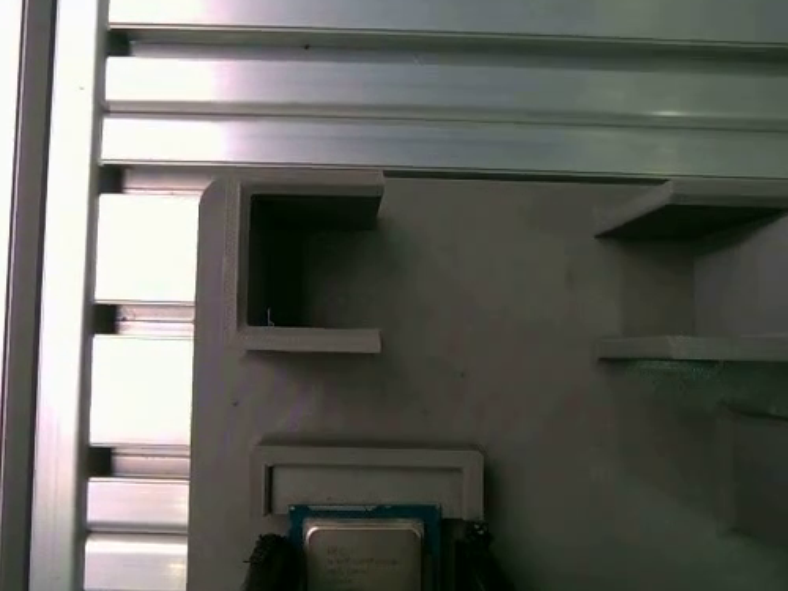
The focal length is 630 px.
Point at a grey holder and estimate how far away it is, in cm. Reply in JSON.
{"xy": [721, 257], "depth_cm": 15.6}
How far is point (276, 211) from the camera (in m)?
0.151
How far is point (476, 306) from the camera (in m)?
0.170
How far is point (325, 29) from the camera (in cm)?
18.1
